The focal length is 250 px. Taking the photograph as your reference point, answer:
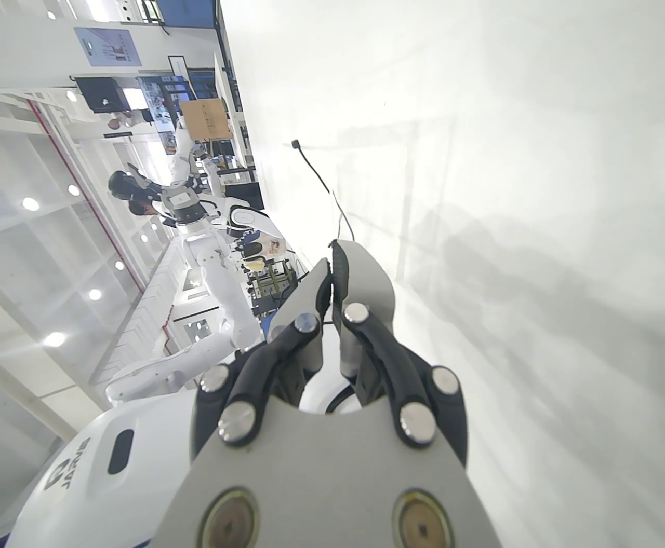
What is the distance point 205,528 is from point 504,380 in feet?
0.387

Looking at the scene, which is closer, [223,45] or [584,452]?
[584,452]

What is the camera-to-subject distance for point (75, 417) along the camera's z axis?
10.162ft

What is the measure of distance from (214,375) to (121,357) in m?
5.292

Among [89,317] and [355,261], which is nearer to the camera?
[355,261]

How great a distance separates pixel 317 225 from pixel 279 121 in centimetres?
17.6

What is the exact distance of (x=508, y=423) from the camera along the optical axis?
0.109 metres

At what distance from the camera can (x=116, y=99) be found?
3.250 metres

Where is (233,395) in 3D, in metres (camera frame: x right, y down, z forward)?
(-0.028, 0.037, 0.064)

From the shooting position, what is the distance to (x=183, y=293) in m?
5.197

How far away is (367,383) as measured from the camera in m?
0.082

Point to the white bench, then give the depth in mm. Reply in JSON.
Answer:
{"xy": [520, 156], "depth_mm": 78}

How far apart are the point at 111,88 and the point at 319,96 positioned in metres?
4.883

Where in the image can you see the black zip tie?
(312,169)

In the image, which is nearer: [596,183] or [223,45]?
[596,183]

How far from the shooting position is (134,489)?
319 millimetres

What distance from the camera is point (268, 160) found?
0.487 meters

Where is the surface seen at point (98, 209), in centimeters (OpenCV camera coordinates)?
(-462.4, -104.1, 444.7)

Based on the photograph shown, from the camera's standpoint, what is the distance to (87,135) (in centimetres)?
424.0
